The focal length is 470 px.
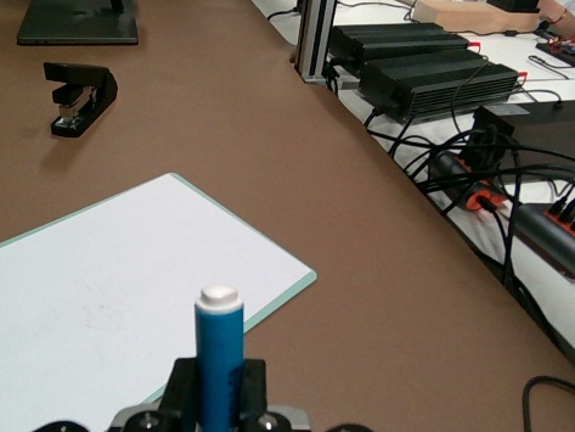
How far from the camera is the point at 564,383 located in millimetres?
376

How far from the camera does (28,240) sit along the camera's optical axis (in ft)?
1.38

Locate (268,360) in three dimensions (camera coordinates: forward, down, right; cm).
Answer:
(35.8, 11.0, -1.5)

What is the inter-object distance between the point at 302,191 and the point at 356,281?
0.477 ft

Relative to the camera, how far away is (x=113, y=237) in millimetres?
439

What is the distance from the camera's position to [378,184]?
1.893ft

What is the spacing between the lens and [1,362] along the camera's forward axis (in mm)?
320

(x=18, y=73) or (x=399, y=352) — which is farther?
(x=18, y=73)

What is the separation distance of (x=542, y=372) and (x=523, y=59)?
3.009ft

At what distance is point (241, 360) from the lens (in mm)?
152

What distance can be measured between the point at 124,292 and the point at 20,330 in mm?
83

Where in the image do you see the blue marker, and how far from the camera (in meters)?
(220, 400), 0.149 meters

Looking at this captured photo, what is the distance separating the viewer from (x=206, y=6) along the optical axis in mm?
1104

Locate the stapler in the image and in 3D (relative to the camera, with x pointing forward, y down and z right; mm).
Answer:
[78, 95], at (574, -152, -264)

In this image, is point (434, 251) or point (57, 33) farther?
point (57, 33)

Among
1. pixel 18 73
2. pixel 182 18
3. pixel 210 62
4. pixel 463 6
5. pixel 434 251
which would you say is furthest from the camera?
pixel 463 6

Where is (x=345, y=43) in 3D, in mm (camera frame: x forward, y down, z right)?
(881, -320, 107)

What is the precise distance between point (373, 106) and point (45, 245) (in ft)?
1.81

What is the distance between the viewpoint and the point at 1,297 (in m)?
0.36
